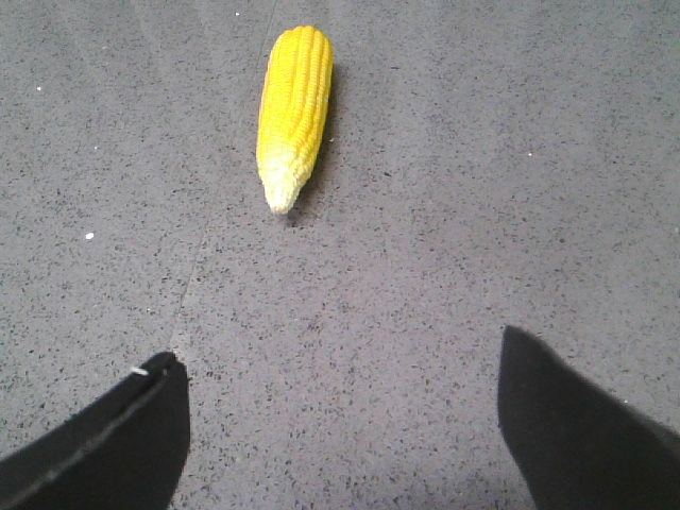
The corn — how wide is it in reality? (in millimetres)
Looks like 48 millimetres.

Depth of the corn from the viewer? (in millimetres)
363 millimetres or so.

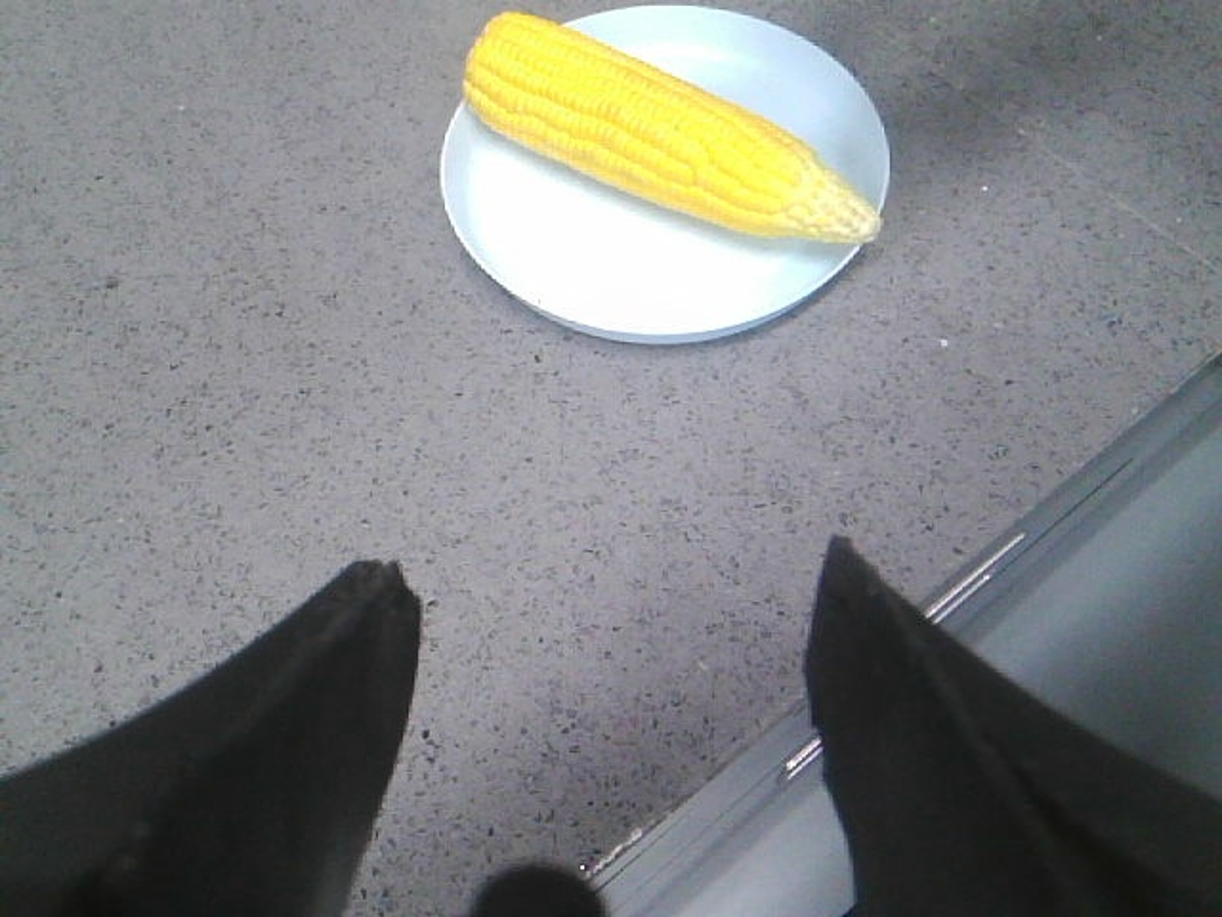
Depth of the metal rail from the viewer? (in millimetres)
313 millimetres or so.

